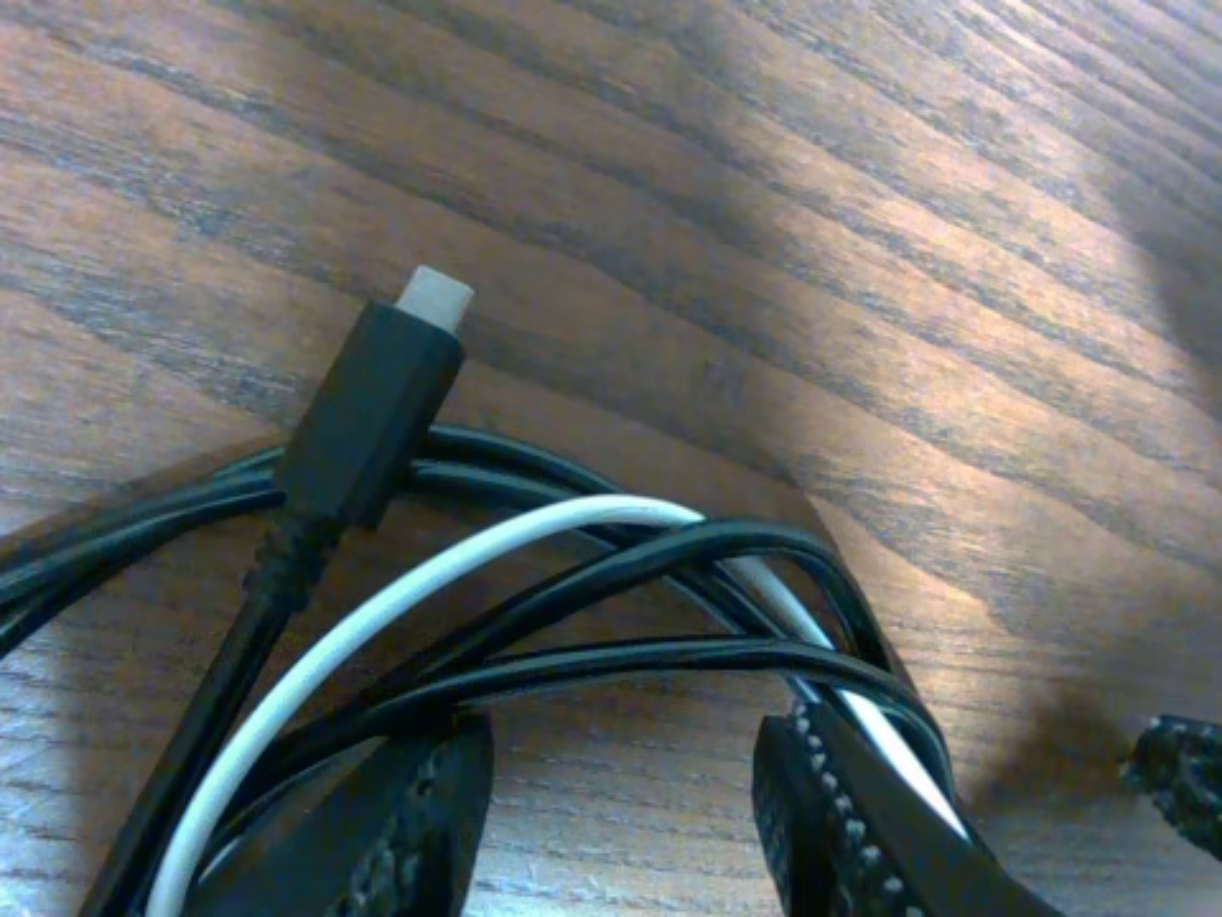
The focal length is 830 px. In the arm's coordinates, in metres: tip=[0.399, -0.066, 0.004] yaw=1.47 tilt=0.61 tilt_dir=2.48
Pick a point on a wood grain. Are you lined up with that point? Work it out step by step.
Wood grain: pixel (953, 276)
Where the gripper would land if lowered vertically: (583, 721)
Gap right in the image: about 0.059 m
Gap up in the image: about 0.064 m
Image right, in the arm's axes = (cos(yaw), sin(yaw)) = (cos(1.47), sin(1.47)) = (0.101, 0.995)
Image up, in the arm's axes = (-sin(yaw), cos(yaw)) = (-0.995, 0.101)
Move = gap right * image right + gap up * image up = 0.059 * (0.101, 0.995) + 0.064 * (-0.995, 0.101) = (-0.058, 0.065) m
New position = tip + move = (0.399, -0.066) + (-0.058, 0.065) = (0.341, -0.001) m
Distance to move = sqrt((-0.058)^2 + 0.065^2) = 0.087 m
Lined up (within 0.02 m)? 0.087 >= 0.02, so no
